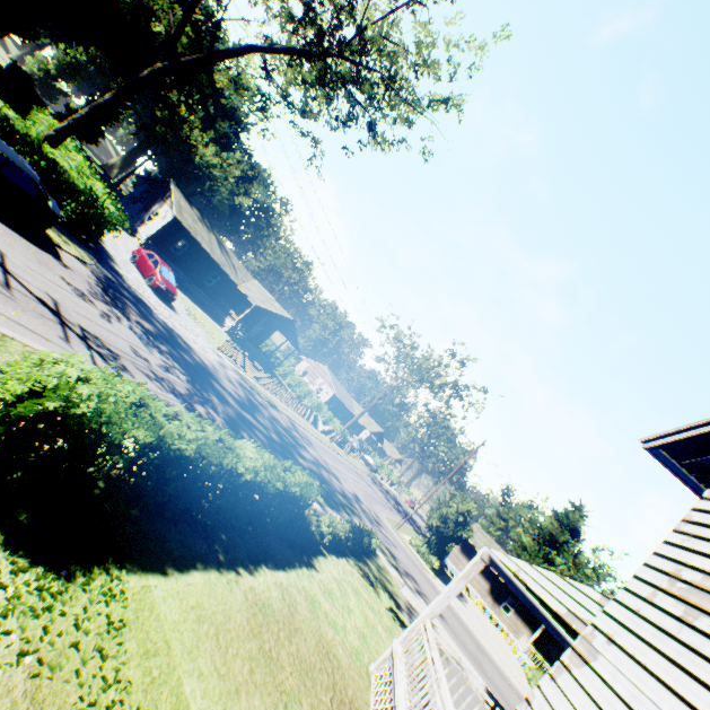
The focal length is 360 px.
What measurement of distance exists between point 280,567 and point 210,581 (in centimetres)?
314

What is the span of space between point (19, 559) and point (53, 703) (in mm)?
1646

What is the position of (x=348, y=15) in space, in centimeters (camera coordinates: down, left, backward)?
(-1529, 31, -1638)

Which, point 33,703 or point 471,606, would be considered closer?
point 33,703

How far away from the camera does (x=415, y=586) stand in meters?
21.9

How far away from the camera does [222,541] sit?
327 inches

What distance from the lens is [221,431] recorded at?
7994mm

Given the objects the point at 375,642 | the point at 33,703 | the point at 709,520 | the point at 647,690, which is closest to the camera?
the point at 33,703

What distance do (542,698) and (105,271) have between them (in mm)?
20951

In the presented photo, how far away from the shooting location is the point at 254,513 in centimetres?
913

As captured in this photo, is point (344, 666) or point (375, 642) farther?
point (375, 642)

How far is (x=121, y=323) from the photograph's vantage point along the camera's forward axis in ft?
45.0

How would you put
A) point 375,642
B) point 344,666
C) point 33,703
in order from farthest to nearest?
1. point 375,642
2. point 344,666
3. point 33,703

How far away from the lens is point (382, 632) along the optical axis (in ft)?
39.5

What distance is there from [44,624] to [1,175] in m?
13.9

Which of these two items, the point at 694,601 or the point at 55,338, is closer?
the point at 694,601

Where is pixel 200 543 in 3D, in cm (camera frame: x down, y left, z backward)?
(395, 324, -754)

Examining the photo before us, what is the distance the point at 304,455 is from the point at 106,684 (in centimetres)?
2015

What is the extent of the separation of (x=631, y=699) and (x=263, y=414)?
20.9 metres

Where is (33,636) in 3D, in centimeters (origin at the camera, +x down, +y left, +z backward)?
(304, 347, -389)

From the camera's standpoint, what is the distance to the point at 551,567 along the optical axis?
48.3 m

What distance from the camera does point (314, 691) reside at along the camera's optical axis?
6.98 metres

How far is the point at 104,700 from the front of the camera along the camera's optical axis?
3.94 meters
